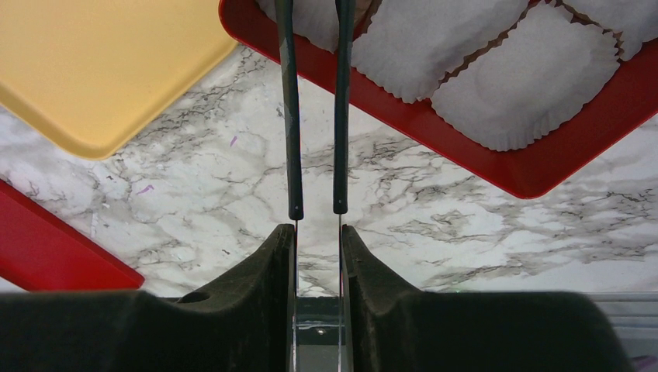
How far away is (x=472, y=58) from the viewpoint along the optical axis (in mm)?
185

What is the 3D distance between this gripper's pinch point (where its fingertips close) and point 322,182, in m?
0.145

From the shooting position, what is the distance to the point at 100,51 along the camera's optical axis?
234 mm

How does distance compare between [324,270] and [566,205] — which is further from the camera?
[324,270]

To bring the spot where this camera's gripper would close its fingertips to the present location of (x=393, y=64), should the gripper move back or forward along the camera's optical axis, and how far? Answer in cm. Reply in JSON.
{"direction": "forward", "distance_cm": 6.0}

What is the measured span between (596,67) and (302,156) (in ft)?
0.655

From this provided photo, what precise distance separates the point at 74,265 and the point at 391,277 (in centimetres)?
50.1

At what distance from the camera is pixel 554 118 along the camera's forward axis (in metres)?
0.209

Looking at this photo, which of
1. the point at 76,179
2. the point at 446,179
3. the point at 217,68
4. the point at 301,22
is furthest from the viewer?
the point at 76,179

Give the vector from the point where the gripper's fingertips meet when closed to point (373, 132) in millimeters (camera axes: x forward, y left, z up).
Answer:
(104, -37, 60)

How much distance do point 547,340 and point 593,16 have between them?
20.5 cm

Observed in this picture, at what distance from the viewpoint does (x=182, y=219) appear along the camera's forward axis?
35.0 cm

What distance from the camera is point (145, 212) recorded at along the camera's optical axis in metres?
0.350

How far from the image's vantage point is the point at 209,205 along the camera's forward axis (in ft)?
1.083

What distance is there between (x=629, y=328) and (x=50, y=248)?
69.0 cm

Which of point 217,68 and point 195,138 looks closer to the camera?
point 217,68

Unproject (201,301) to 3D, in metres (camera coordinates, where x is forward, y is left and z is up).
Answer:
(0.066, 0.026, -0.022)

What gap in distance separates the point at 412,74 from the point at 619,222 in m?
0.224

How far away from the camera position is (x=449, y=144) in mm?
196

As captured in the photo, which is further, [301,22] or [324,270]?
[324,270]

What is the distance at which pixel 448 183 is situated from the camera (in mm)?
274

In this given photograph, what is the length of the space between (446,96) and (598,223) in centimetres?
18.6

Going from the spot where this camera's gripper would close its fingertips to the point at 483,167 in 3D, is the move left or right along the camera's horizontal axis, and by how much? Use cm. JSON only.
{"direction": "right", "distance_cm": 9.4}

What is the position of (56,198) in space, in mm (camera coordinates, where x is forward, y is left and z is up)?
(354, 292, -11)

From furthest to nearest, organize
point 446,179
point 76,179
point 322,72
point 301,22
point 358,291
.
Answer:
point 76,179 > point 446,179 > point 301,22 > point 322,72 > point 358,291

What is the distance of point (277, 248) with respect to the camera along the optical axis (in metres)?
0.110

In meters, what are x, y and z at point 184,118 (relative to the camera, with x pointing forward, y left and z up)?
(0.266, 0.116, 0.055)
